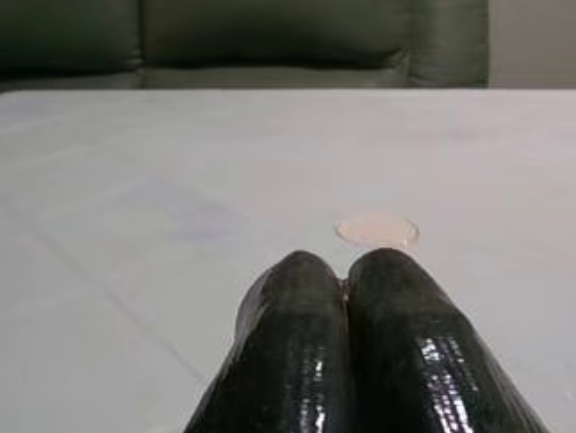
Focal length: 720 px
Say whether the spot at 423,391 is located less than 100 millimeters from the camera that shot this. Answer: yes
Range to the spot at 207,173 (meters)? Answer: It's roughly 0.505 meters from the lens.
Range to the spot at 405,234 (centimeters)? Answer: About 40.7 centimeters from the camera.
